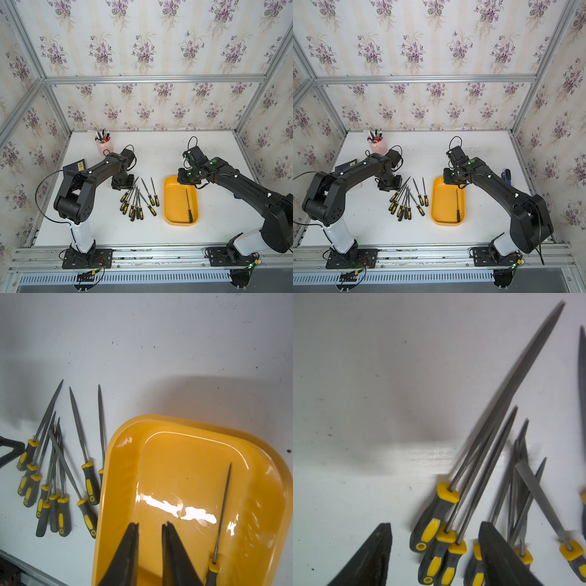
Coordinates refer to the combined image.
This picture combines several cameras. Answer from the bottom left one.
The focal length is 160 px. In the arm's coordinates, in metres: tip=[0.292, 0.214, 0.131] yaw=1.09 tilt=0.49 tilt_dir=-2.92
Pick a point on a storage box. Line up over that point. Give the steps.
Storage box: at (177, 470)
Where the gripper would land: (179, 472)
Error right in the picture ≈ -0.002 m
Error up in the picture ≈ 0.001 m
Picture right, in the arm's axes = (cos(yaw), sin(yaw)) = (cos(1.09), sin(1.09)) = (0.462, 0.887)
Picture up, in the arm's axes = (-sin(yaw), cos(yaw)) = (-0.887, 0.462)
Move = error right × picture right + error up × picture up = -0.002 × (0.462, 0.887) + 0.001 × (-0.887, 0.462) = (-0.002, -0.001) m
Goal = tip + move = (0.292, 0.214) + (-0.002, -0.001) = (0.290, 0.213) m
Length of the move = √((-0.002)² + (-0.001)²) = 0.002 m
Already lined up (within 0.02 m)? 0.002 < 0.02, so yes
